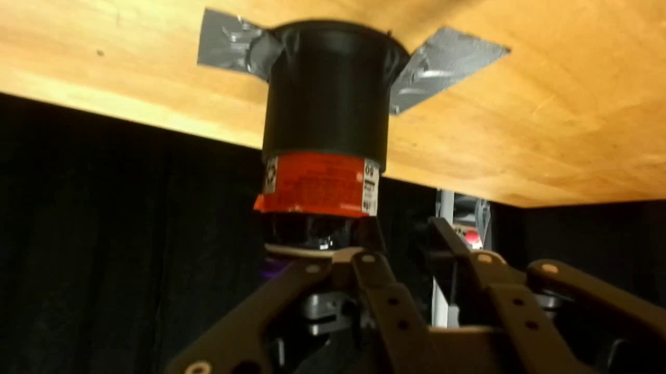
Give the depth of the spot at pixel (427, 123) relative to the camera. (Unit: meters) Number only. 0.351
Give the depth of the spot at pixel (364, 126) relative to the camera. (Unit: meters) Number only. 0.216
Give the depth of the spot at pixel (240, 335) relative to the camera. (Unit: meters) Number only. 0.089
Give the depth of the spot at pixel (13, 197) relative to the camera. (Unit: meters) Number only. 0.506
